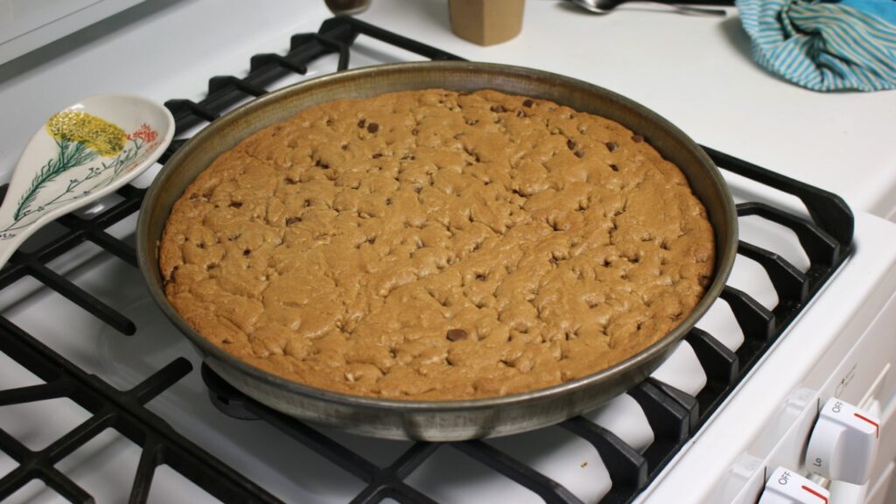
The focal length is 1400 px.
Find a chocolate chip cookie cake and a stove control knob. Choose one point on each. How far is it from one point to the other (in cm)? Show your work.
Chocolate chip cookie cake: at (437, 247), depth ≈ 82.9 cm
Stove control knob: at (843, 443), depth ≈ 81.0 cm
Offset across the image ≈ 26.2 cm
Depth offset = 82.9 - 81.0 = 1.9 cm
Distance = √(offset across the image² + depth offset²) = √(26.2² + 1.9²) = 26.3 cm
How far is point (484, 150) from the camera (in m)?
0.910
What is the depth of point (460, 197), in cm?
86.9
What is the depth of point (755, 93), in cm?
104.9
